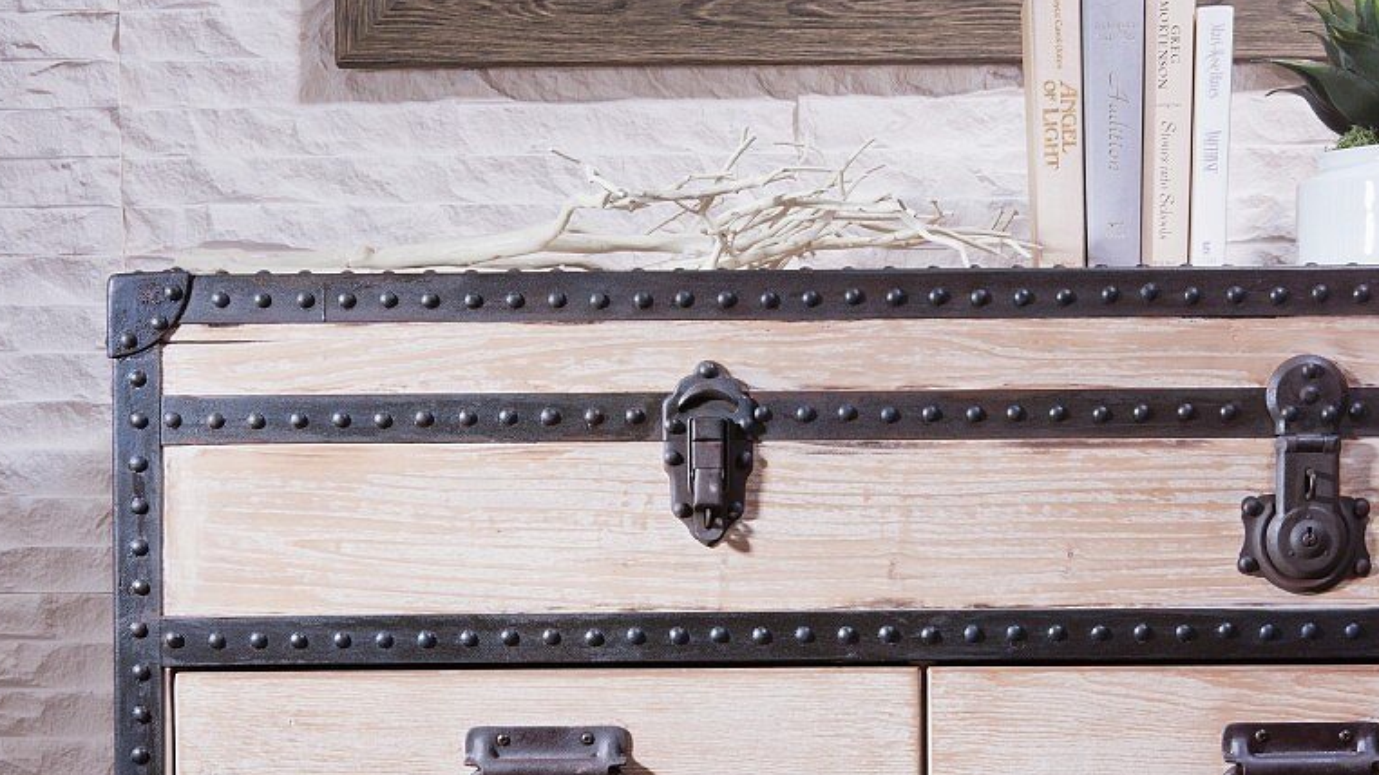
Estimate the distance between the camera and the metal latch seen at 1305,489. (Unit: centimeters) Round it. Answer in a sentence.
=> Relative to the camera, the metal latch seen at 1305,489 sits at a depth of 139 centimetres.
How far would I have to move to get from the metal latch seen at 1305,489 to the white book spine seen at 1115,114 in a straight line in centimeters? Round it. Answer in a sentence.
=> Measured point to point, the metal latch seen at 1305,489 and the white book spine seen at 1115,114 are 36 centimetres apart.
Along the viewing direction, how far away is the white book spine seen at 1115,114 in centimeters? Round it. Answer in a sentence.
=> The distance from the camera to the white book spine seen at 1115,114 is 157 centimetres.
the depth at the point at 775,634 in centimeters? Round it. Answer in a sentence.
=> The point at 775,634 appears at a camera distance of 140 centimetres.
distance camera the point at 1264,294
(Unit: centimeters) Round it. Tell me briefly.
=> The point at 1264,294 is at a depth of 140 centimetres.
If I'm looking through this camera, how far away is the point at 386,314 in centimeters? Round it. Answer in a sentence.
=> The z-distance from the camera to the point at 386,314 is 141 centimetres.
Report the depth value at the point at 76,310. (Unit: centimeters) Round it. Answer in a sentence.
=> Judging by eye, the point at 76,310 is 192 centimetres from the camera.
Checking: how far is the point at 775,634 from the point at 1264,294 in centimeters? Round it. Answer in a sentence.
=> The estimated distance from the point at 1264,294 to the point at 775,634 is 41 centimetres.
